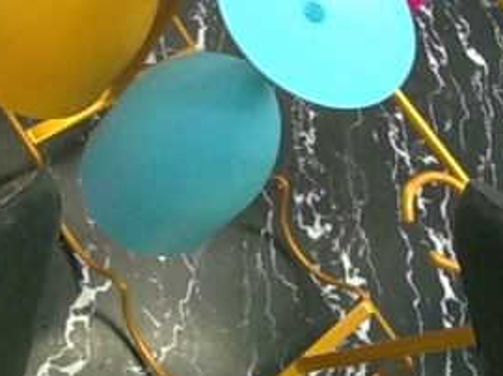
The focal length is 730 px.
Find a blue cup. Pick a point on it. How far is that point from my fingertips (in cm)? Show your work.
Where the fingertips would meet: pixel (252, 187), depth ≈ 14.9 cm
Blue cup: pixel (177, 159), depth ≈ 29.5 cm
Ahead = object depth − fingertip depth = 29.5 − 14.9 = 14.6 cm
Right of the fingertips ≈ -3.2 cm
Down from the fingertips ≈ 0.7 cm
Straight-line distance = √(ahead² + right² + down²) = √(14.6² + (-3.2)² + 0.7²) = 15.0 cm
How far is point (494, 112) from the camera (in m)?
0.754
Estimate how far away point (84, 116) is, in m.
0.541
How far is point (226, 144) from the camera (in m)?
0.290
